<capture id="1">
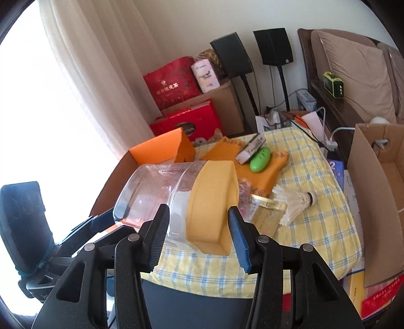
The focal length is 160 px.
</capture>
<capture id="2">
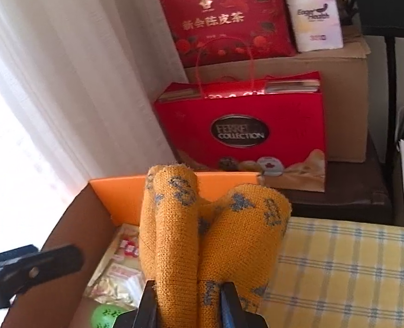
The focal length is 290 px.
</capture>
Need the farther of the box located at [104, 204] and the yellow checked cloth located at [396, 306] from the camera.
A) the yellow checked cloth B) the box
B
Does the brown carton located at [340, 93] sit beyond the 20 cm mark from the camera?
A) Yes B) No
A
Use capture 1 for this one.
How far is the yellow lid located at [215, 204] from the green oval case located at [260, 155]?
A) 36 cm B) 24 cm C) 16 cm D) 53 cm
B
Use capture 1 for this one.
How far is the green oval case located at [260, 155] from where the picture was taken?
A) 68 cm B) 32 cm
B
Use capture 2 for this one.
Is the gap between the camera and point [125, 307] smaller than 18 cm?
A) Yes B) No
B
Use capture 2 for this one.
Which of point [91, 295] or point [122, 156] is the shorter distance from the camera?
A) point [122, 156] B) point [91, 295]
B
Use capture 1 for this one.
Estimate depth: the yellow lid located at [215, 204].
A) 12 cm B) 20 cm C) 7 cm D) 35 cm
A
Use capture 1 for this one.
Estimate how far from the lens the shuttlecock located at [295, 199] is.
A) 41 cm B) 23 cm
B
